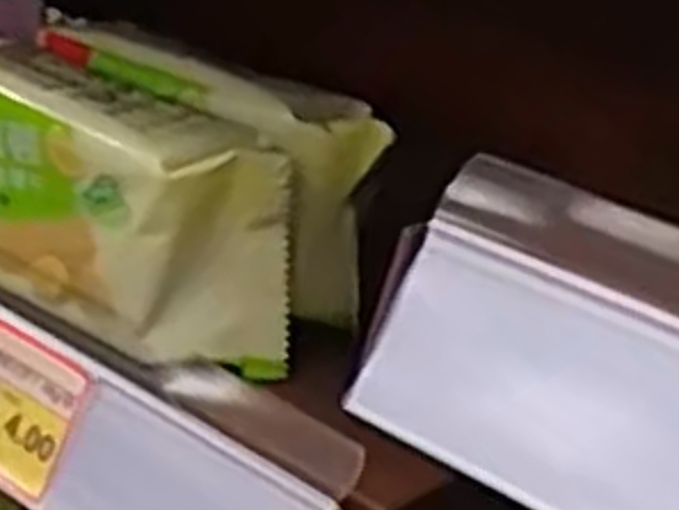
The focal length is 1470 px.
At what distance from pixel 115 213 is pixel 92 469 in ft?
0.212

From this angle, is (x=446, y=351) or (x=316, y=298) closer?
(x=446, y=351)

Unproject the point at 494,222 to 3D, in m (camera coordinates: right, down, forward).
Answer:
(0.030, -0.006, 0.284)

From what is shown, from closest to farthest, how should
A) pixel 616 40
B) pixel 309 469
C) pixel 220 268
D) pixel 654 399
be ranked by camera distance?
pixel 654 399 → pixel 309 469 → pixel 220 268 → pixel 616 40

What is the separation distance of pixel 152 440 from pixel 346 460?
0.056 metres

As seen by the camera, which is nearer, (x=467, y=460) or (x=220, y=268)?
(x=467, y=460)

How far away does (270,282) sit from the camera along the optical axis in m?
0.378

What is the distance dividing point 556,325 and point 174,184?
117mm

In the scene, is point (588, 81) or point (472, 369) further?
point (588, 81)

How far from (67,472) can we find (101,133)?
8.7 centimetres

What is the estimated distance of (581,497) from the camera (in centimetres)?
26.6

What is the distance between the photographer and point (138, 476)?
359 mm

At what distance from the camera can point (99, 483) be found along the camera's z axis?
363mm

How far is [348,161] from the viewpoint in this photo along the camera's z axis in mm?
390

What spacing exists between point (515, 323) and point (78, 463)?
0.139m

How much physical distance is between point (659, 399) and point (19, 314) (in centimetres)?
19.2

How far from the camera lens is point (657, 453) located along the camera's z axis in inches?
10.27

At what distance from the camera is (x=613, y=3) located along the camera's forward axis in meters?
0.517

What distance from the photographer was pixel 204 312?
0.374m

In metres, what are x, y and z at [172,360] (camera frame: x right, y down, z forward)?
(-0.043, 0.027, 0.378)

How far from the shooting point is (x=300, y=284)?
39.2 centimetres

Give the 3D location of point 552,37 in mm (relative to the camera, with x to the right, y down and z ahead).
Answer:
(76, -78, 536)

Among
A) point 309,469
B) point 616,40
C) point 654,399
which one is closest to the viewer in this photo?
point 654,399
